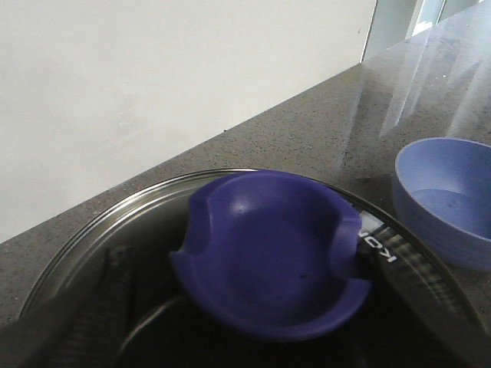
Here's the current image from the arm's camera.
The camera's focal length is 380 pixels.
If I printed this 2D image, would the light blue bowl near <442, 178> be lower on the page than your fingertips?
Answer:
no
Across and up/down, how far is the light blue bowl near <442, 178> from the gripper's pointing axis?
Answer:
right by 20.3 centimetres, down by 7.3 centimetres
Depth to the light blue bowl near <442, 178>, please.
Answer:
38.7 centimetres
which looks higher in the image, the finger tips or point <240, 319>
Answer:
the finger tips
